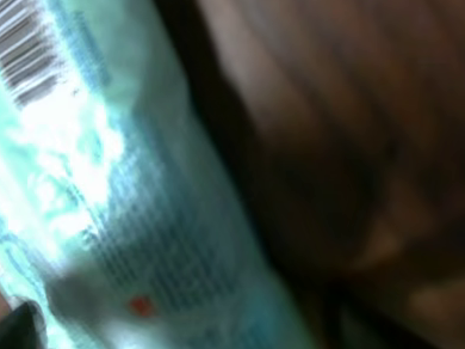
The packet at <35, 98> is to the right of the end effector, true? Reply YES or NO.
NO
